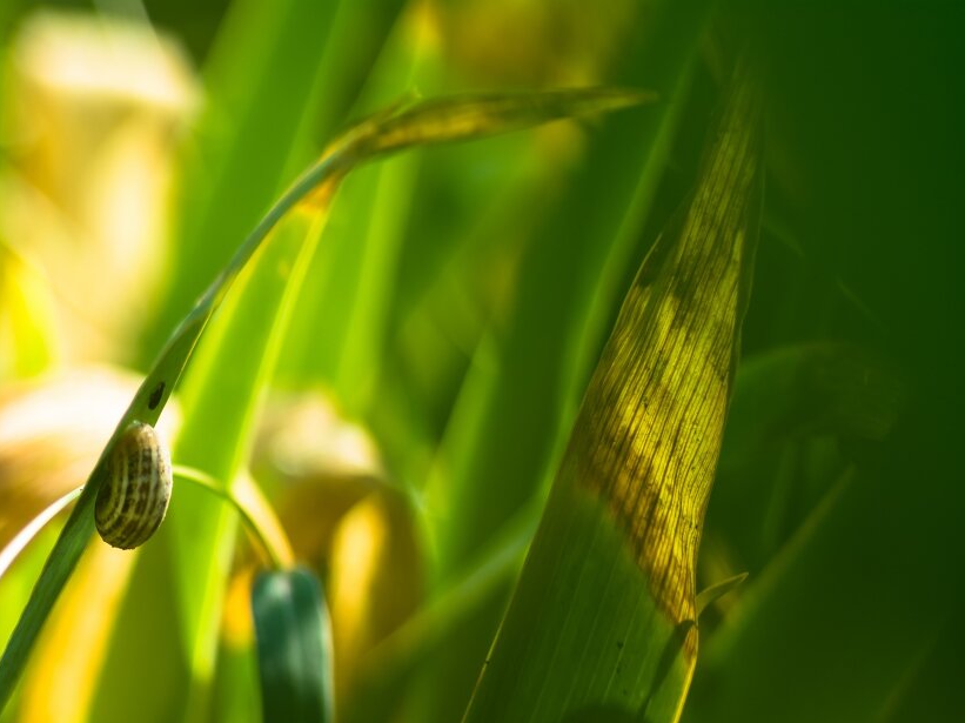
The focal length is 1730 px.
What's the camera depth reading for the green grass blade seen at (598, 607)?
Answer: ~20.0 centimeters
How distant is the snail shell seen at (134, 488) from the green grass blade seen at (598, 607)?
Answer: ~5.5 centimeters
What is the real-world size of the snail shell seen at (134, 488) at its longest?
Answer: ~1.4 centimeters
